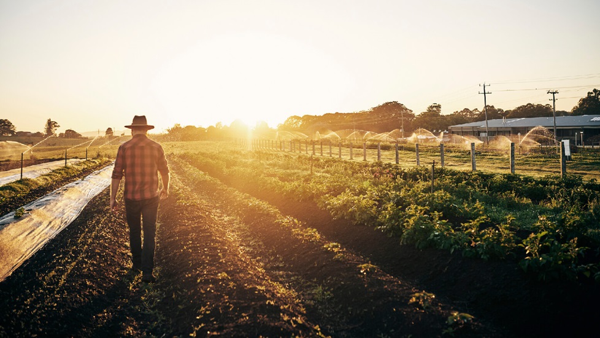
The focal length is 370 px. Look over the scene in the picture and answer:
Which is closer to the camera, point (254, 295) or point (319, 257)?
point (254, 295)

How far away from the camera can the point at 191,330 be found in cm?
440

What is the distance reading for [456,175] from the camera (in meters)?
14.5

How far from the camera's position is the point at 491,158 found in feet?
82.8

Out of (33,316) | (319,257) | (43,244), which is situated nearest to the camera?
(33,316)

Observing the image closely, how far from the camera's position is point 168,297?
18.0 feet

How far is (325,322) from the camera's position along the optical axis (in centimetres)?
479

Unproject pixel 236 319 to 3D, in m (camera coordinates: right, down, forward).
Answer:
(-0.75, 1.78, 4.39)

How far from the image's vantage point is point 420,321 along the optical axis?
4301mm

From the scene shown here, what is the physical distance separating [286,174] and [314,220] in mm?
7345

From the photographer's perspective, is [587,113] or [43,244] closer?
[43,244]

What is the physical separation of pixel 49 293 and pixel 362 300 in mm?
4327

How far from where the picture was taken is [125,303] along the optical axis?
5.27 meters

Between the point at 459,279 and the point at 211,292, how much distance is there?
11.6 feet

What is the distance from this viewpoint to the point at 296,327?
4324mm

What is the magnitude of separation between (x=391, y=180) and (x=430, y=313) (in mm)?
9265

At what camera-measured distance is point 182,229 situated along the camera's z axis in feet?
28.2

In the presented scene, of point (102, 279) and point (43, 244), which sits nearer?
point (102, 279)

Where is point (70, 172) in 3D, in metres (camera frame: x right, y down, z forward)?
(-14.11, 0.24, 22.86)

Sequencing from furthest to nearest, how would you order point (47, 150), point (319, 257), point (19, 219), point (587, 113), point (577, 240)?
point (587, 113), point (47, 150), point (19, 219), point (319, 257), point (577, 240)

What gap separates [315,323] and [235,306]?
1.02 metres

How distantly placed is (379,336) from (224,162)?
71.3 ft

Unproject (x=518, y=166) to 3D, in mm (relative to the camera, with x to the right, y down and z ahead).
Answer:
(12392, -156, 21094)
